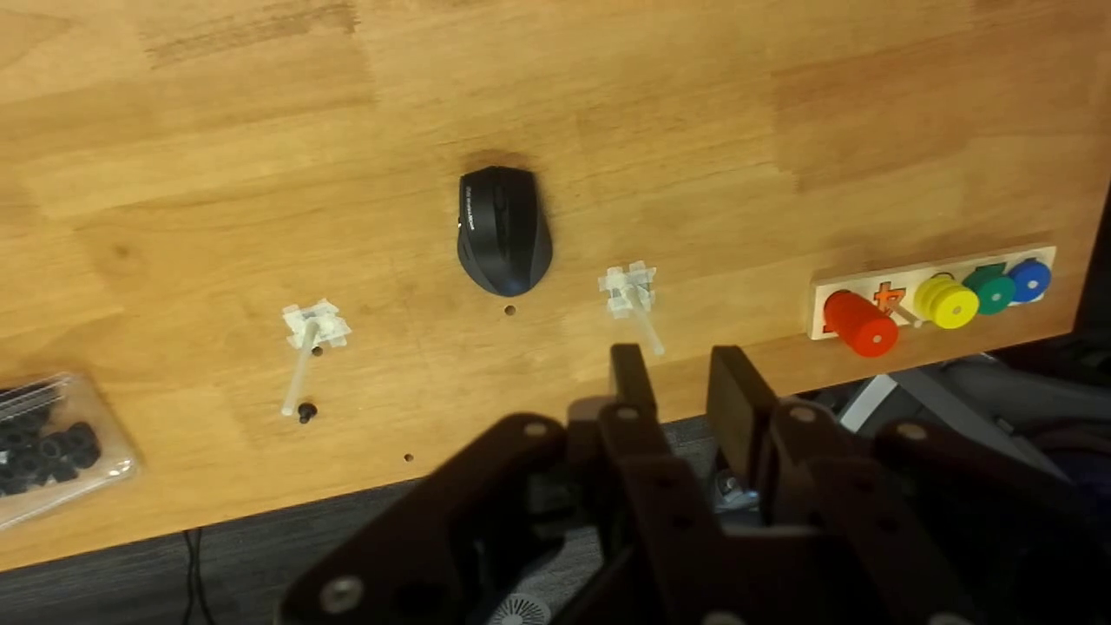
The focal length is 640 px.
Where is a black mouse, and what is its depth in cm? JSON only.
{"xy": [503, 226], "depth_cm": 45.5}
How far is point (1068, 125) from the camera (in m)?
0.51
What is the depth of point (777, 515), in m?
0.12
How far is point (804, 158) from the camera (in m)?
0.49
